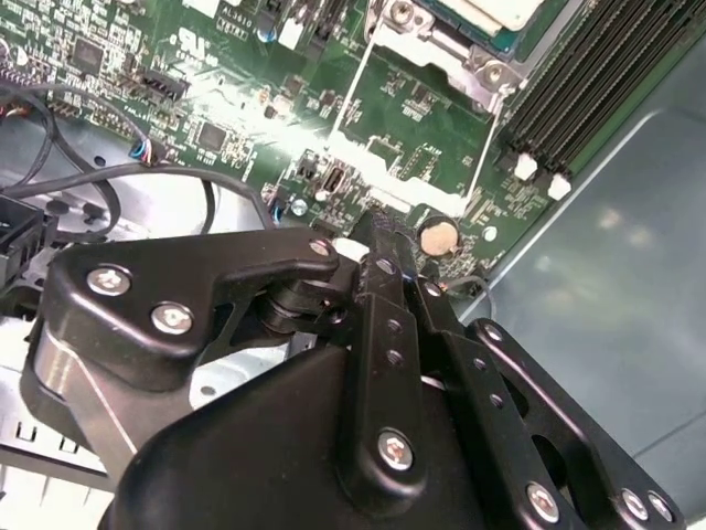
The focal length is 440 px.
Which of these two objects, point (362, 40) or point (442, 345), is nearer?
point (442, 345)

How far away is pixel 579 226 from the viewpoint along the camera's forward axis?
8.20 inches

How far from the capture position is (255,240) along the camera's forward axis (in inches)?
4.05

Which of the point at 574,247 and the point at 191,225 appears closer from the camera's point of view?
the point at 574,247

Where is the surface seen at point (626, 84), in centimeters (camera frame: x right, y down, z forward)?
(12.0, -7.8, 18.8)

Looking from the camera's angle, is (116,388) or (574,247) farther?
(574,247)

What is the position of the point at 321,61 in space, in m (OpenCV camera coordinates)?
(-0.012, -0.086, 0.185)

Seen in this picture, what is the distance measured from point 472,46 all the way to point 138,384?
0.175 m

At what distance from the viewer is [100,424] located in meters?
0.064

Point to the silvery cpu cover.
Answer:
(448, 45)

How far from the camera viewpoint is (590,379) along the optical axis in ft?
0.849

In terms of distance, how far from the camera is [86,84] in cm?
19.1

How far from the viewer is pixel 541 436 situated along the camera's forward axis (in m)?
0.101

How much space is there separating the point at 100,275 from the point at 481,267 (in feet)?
0.682

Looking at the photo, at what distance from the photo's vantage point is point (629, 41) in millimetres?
179

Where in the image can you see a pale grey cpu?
(485,10)

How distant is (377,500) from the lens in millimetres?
57

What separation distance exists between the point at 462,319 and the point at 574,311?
59mm

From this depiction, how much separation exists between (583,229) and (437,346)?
0.473 ft
